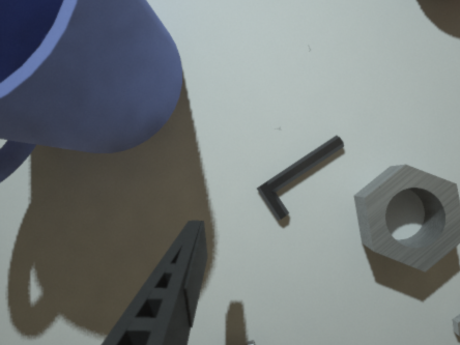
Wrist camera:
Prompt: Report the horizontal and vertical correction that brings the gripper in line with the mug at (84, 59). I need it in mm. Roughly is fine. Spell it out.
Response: Seventy-four millimetres left, then sixty-four millimetres up

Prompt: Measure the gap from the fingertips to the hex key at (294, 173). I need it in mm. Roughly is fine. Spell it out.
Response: Forty-six millimetres

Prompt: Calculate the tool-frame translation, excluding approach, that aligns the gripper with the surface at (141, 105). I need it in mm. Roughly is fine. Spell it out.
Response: Seventy-five millimetres left, then thirty-eight millimetres up

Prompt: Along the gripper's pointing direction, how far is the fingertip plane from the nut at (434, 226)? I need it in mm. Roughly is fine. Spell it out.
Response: Twenty-six millimetres

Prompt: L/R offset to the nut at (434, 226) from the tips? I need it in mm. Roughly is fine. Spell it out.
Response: Forty-six millimetres right

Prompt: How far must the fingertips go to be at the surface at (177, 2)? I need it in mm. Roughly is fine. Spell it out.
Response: One hundred thirty-seven millimetres

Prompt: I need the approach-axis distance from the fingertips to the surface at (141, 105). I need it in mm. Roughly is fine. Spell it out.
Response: Thirty-two millimetres

